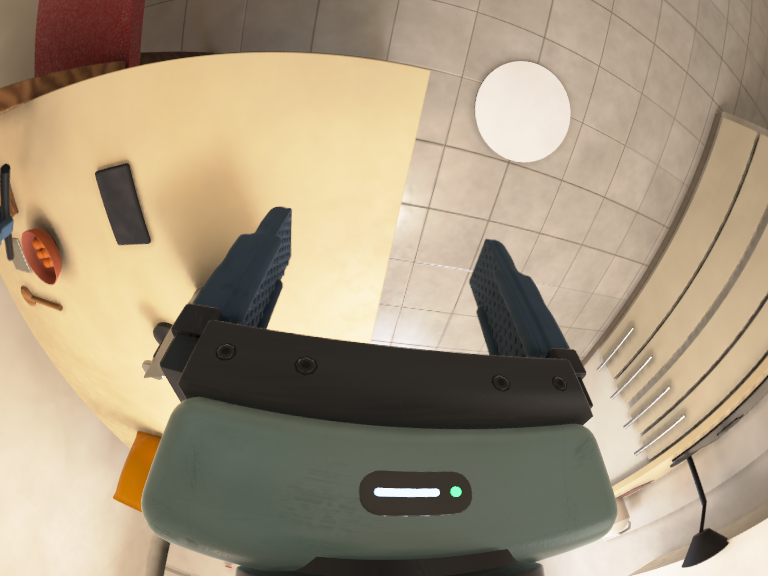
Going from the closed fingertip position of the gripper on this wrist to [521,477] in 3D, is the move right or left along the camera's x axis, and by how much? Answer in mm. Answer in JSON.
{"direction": "right", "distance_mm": 24}

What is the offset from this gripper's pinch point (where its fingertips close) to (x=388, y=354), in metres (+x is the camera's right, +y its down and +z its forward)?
(0.000, 0.035, -0.085)

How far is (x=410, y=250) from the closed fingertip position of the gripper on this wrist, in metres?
1.115

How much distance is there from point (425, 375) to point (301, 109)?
32.0 cm

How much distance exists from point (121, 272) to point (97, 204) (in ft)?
0.439

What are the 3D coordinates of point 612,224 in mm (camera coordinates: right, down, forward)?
(1054, -293, 1143)

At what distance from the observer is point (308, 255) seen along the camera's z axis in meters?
0.401

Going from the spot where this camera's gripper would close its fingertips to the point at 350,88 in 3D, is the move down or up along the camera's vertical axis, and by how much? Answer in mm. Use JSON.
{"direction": "up", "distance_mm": 185}

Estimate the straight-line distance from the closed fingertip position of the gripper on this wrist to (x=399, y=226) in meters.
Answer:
1.059

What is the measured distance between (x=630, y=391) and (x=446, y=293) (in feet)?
3.890

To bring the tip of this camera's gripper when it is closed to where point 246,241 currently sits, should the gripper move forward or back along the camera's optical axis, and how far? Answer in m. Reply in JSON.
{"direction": "back", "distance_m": 0.043}

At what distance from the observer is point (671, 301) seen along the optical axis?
3.502ft

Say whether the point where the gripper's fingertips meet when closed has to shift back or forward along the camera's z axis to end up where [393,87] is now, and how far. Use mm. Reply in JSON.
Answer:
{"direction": "forward", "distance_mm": 122}

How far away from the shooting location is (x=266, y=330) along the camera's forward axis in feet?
0.217

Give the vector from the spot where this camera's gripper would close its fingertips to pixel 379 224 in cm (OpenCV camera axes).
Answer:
(-0.7, -5.7, 22.2)

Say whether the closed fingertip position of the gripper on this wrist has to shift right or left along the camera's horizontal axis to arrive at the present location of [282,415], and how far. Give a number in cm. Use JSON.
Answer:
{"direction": "left", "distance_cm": 2.0}

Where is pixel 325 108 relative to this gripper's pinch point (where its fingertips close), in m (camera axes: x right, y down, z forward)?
(-0.063, -0.169, 0.135)

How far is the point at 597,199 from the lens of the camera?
1.076m

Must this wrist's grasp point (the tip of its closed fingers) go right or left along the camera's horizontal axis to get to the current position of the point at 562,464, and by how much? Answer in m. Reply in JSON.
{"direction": "right", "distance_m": 0.035}

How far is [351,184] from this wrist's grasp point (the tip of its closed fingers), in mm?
217
